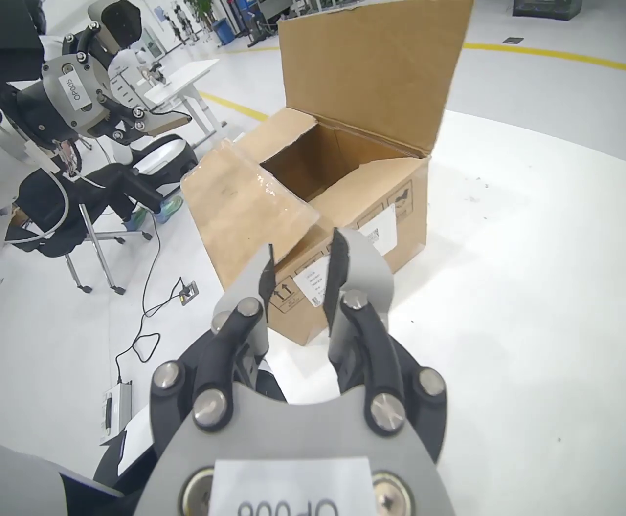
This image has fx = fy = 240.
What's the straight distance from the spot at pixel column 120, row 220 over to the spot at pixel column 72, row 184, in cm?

~84.6 cm

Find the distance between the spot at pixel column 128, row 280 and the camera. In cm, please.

~162.8 cm

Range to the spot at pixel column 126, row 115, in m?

~0.227 m

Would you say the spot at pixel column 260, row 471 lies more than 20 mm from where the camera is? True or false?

true

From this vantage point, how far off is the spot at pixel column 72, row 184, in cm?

~138.2 cm

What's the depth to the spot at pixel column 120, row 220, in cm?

~216.3 cm

